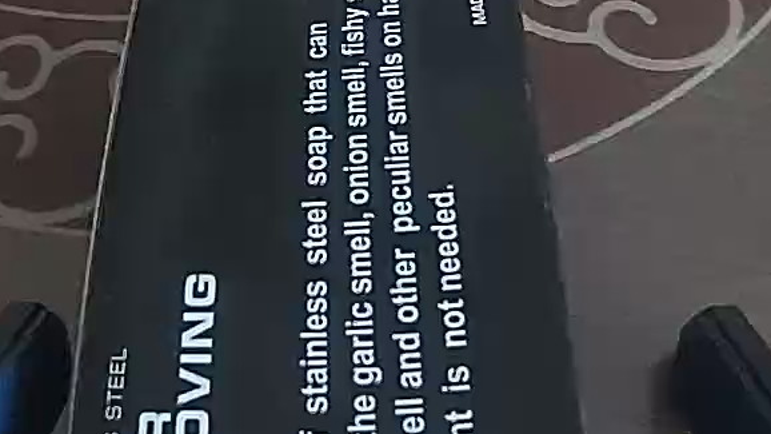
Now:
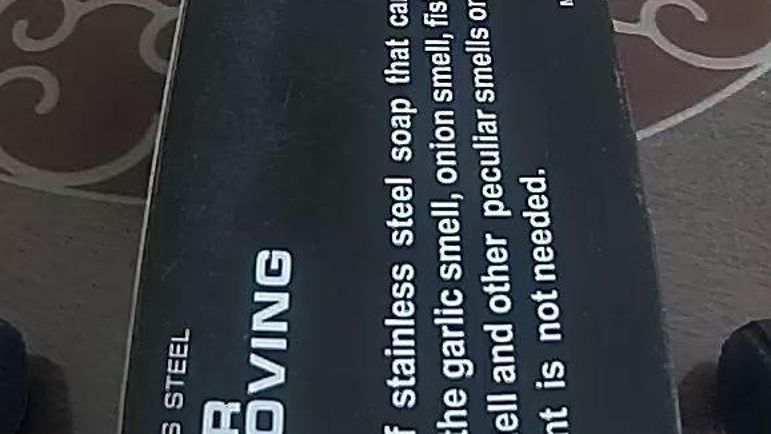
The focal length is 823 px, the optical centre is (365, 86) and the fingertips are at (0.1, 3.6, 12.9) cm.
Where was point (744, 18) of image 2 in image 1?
[696, 17]
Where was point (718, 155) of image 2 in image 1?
[669, 155]
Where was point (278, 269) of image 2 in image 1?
[204, 291]
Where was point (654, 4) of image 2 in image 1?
[602, 12]
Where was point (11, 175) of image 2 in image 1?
out of view
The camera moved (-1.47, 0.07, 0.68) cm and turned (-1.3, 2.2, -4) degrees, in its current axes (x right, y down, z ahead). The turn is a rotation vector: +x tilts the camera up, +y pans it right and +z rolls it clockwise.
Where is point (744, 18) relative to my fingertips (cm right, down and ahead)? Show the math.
Same point in image 1: (696, 17)
Lens distortion: too large to triangulate
Depth by eye ≈ 15.6 cm
Right of the camera ≈ 7.8 cm
Down from the camera ≈ -1.4 cm
From the fingertips = (right, down, depth) - fingertips = (7.8, -1.4, 15.6) - (0.1, 3.6, 12.9) = (7.7, -5.0, 2.7) cm
Would the fingertips close on that exact spot? no
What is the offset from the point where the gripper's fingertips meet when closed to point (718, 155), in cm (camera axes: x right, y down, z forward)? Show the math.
Same point in image 1: (669, 155)
Lens distortion: too large to triangulate
Depth by eye ≈ 13.7 cm
Right of the camera ≈ 6.3 cm
Down from the camera ≈ 1.2 cm
From the fingertips = (right, down, depth) - fingertips = (6.3, 1.2, 13.7) - (0.1, 3.6, 12.9) = (6.2, -2.4, 0.8) cm
Would the fingertips close on that exact spot? no
